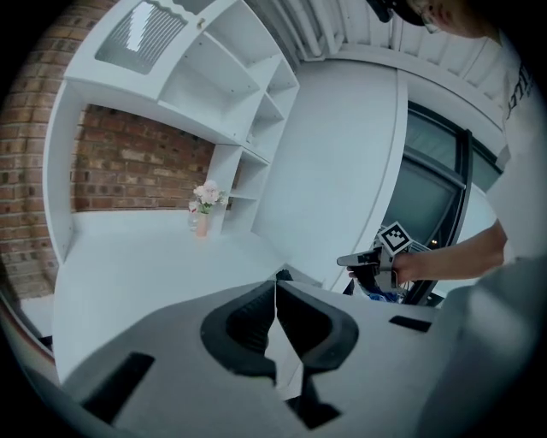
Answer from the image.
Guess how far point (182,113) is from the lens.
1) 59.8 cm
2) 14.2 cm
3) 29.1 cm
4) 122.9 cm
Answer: 3) 29.1 cm
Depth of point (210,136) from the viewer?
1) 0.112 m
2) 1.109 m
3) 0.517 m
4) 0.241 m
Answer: 3) 0.517 m
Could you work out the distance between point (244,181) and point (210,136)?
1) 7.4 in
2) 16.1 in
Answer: 2) 16.1 in
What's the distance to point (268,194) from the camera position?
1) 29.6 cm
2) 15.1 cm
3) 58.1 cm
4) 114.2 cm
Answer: 4) 114.2 cm
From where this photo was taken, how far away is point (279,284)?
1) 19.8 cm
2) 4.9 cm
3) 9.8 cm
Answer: 3) 9.8 cm
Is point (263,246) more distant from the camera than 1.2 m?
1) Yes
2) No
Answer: 2) No
